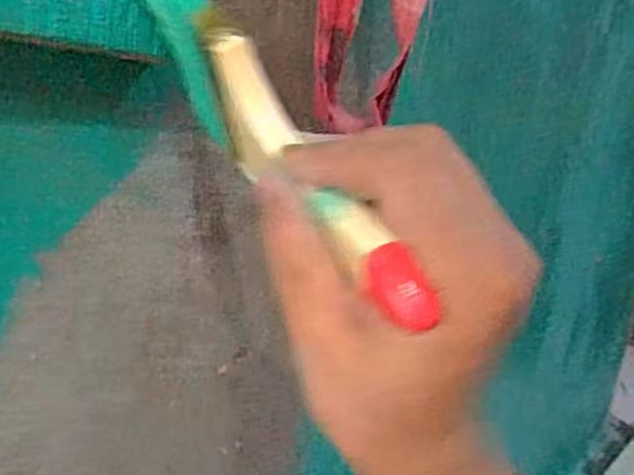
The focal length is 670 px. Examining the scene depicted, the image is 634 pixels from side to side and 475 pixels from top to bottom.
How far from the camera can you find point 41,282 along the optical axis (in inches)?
11.76

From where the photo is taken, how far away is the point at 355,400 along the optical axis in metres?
0.210

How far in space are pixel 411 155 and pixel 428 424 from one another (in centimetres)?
8.1

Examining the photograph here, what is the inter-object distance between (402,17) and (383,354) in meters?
0.247

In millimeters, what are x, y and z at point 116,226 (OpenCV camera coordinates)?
(-102, -5, 330)

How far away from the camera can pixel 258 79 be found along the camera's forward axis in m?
0.243

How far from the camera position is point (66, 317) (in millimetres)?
314

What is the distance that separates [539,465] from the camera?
4.615 feet

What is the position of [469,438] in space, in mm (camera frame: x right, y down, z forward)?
(46, 62, 210)

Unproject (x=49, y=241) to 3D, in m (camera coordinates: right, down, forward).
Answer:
(-0.125, 0.002, 0.298)

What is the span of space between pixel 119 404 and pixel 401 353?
0.213 m

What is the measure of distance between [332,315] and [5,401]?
0.186 metres

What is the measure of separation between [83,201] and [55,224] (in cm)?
1.8

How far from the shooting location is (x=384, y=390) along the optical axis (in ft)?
0.673

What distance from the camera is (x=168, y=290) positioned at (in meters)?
0.371

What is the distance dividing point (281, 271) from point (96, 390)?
17.9cm

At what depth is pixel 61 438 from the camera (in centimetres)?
32.8

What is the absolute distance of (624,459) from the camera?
1.657 metres

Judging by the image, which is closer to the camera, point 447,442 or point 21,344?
point 447,442
